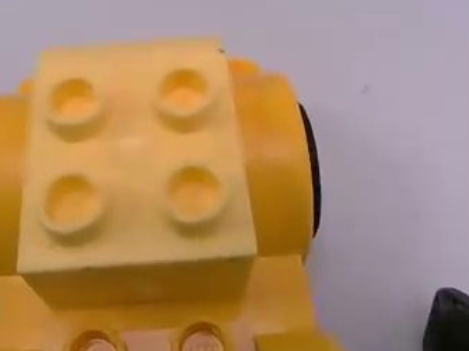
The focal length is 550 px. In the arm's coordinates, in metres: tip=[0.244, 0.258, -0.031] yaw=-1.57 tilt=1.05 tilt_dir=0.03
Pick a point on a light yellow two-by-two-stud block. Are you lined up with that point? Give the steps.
Light yellow two-by-two-stud block: at (133, 153)
Where the gripper would land if lowered straight down: (159, 325)
Gap right in the image ≈ -0.002 m
Gap up in the image ≈ 0.017 m
Image right, in the arm's axes = (cos(yaw), sin(yaw)) = (cos(-1.57), sin(-1.57)) = (0.001, -1.000)
Image up, in the arm's axes = (-sin(yaw), cos(yaw)) = (1.000, 0.001)
Move = gap right × image right + gap up × image up = -0.002 × (0.001, -1.000) + 0.017 × (1.000, 0.001) = (0.017, 0.002) m
New position = tip + move = (0.244, 0.258) + (0.017, 0.002) = (0.261, 0.260) m
Distance to move = √(0.017² + 0.002²) = 0.017 m
Lined up (within 0.02 m)? 0.017 < 0.02, so yes
